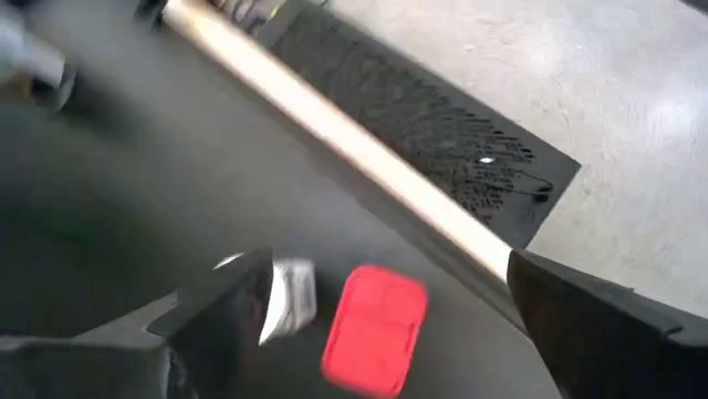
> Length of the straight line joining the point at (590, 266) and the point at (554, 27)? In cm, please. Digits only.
84
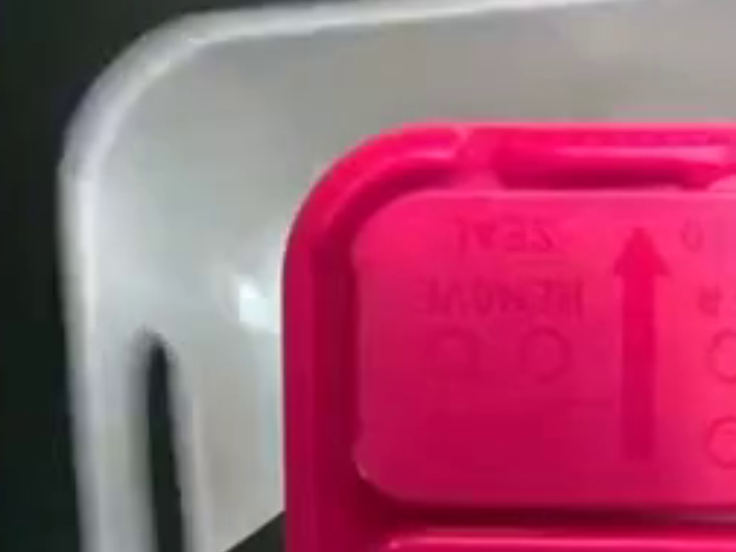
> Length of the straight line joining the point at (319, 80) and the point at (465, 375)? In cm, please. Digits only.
11
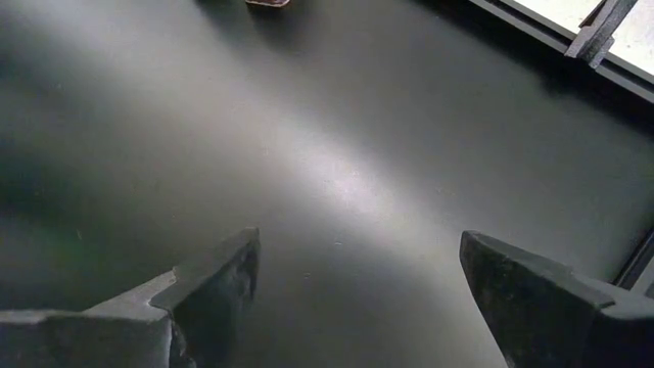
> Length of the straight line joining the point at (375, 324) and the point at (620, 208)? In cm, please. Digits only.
19
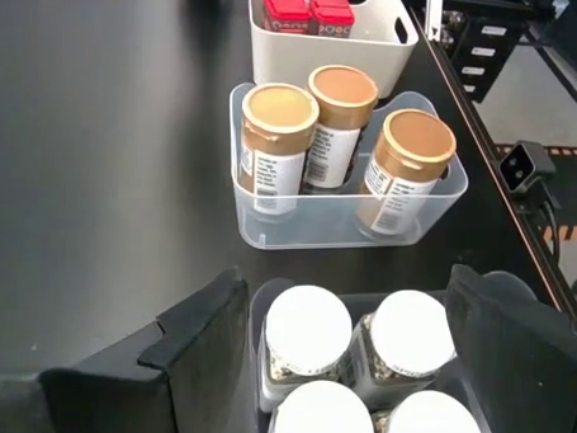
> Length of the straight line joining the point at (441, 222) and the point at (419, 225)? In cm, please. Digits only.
7
